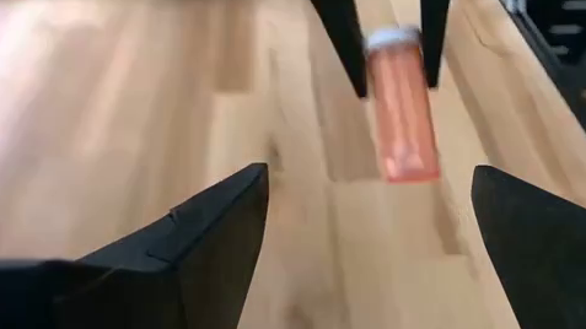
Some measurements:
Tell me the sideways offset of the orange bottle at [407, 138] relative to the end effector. Maybe 1.8cm to the right.
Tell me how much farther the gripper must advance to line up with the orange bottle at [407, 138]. Close to 6.3cm.
